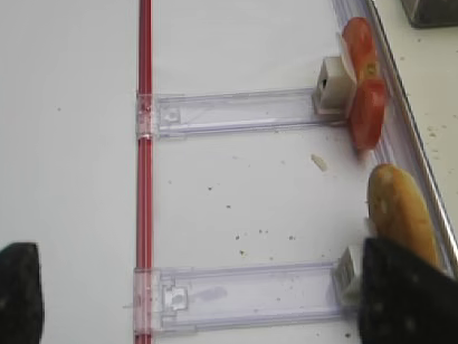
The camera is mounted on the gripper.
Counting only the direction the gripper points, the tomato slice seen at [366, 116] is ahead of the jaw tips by 228 millimetres.
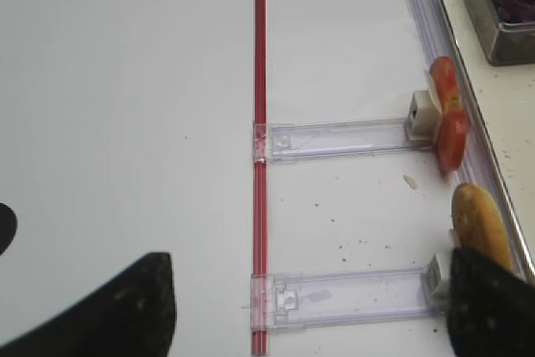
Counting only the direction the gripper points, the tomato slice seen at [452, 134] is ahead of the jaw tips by 224 millimetres.
